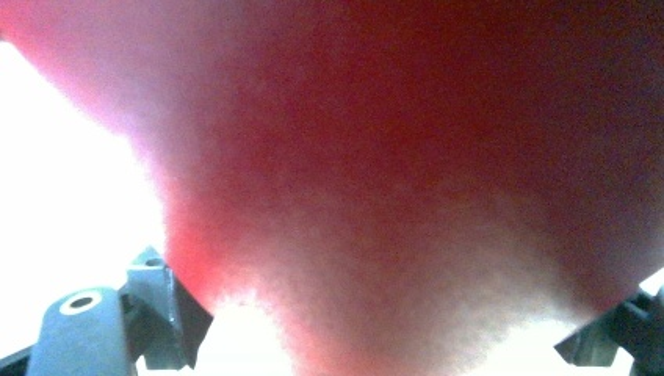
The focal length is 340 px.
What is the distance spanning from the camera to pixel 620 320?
0.07 metres

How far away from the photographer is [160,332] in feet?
0.25

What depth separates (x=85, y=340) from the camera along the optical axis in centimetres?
5.7

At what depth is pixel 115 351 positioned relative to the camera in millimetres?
55

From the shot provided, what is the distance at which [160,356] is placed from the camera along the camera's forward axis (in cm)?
7.9
